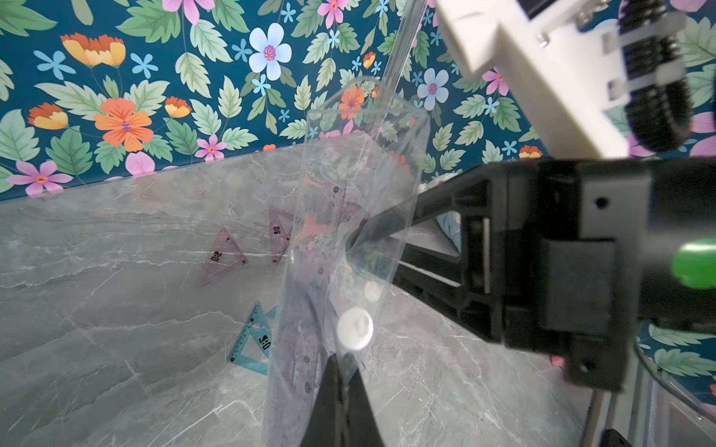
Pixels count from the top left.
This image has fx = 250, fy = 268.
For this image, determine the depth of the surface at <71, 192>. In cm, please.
roughly 38.5 cm
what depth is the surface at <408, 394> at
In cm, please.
roughly 33.4 cm
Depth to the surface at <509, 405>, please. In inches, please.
roughly 14.2 in
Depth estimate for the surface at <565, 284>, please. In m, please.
roughly 0.089 m
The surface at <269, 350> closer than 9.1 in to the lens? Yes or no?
no
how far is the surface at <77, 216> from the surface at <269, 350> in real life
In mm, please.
roughly 340 mm
